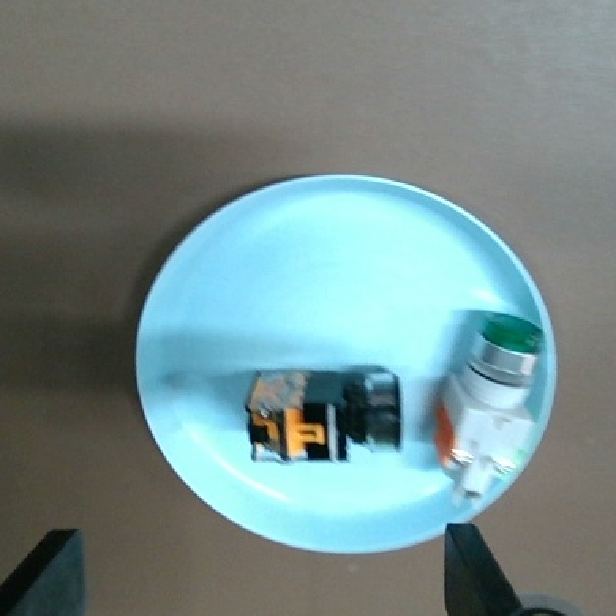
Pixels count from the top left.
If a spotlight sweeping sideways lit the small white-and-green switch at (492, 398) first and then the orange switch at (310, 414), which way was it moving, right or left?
left
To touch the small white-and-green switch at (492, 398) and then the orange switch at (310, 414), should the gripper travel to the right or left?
left
